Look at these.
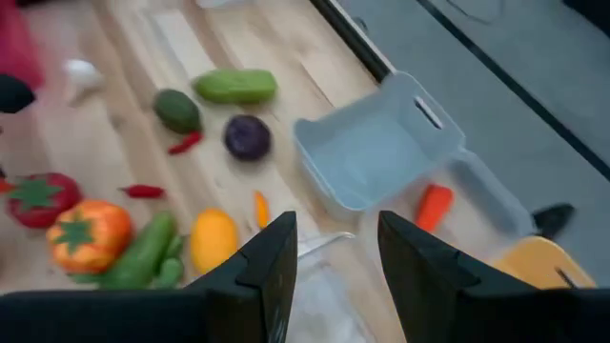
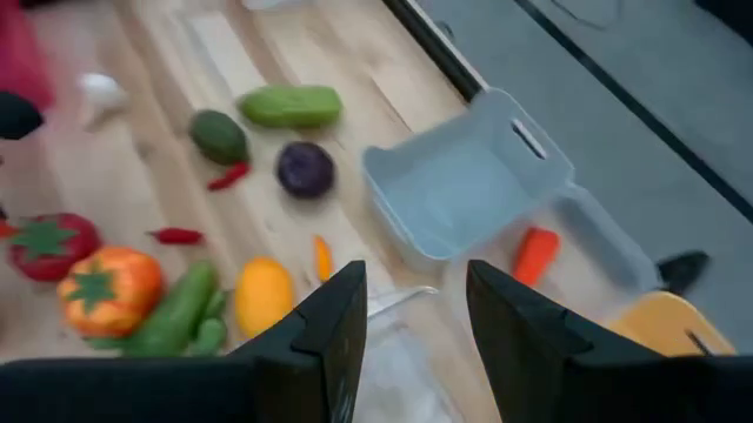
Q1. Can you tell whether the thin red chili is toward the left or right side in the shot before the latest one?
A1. Left

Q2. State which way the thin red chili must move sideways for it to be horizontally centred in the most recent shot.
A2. Right

